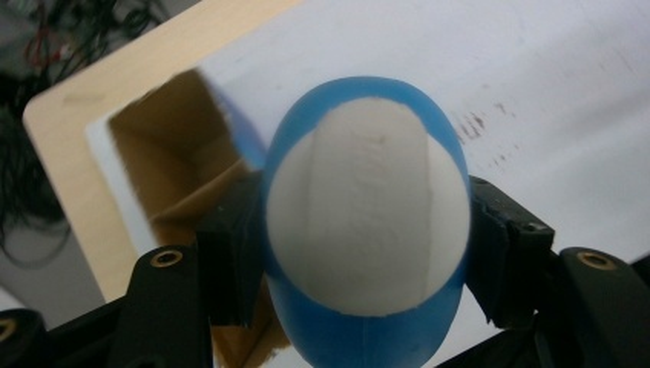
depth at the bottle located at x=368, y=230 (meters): 0.067
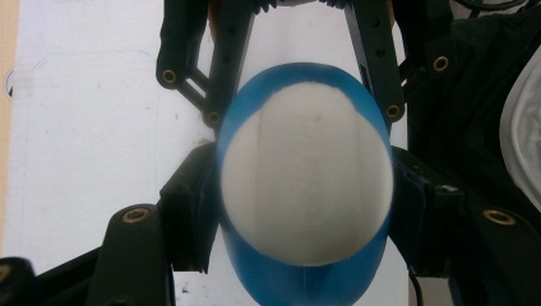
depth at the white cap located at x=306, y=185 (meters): 0.063
